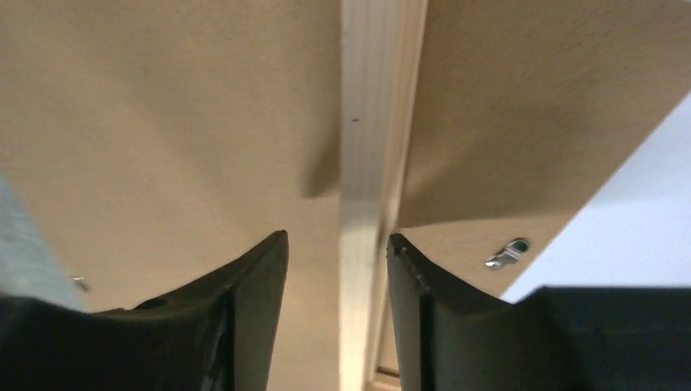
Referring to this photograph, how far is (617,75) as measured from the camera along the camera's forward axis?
0.10 metres

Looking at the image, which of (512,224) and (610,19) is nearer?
(610,19)

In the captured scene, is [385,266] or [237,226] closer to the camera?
[385,266]

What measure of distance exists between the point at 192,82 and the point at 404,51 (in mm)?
89

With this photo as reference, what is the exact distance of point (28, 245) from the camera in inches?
11.36

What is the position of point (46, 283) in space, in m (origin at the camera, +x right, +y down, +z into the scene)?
(-0.292, 0.085, 0.333)

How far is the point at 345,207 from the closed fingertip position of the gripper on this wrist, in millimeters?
25

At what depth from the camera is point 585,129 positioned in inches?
4.39

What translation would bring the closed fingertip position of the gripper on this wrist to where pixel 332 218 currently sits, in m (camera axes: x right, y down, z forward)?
(-0.004, -0.007, 0.018)

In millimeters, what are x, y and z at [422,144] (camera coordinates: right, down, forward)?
(26, -18, 130)

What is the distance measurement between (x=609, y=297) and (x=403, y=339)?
0.08m

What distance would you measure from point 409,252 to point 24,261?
1.224 ft

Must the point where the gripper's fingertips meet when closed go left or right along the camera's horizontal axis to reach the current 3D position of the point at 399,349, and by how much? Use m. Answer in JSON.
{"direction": "right", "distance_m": 0.021}

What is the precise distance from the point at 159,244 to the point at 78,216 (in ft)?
0.20

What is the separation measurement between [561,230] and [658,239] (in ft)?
0.11

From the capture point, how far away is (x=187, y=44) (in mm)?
130

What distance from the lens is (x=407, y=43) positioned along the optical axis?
98mm

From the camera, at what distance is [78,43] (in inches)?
5.66

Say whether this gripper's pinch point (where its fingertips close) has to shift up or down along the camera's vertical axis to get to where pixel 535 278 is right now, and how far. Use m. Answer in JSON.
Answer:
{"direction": "down", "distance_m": 0.019}

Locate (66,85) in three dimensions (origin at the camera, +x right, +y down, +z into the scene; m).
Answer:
(-0.131, -0.050, 0.160)

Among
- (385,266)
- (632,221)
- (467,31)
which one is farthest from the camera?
(385,266)

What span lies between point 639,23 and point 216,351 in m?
0.13

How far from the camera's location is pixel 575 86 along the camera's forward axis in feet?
0.34

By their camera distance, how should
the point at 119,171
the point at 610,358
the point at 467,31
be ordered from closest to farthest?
the point at 610,358, the point at 467,31, the point at 119,171

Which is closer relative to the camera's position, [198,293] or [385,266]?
[198,293]

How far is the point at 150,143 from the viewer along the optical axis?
16.9cm

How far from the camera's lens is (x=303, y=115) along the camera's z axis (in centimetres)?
13.6
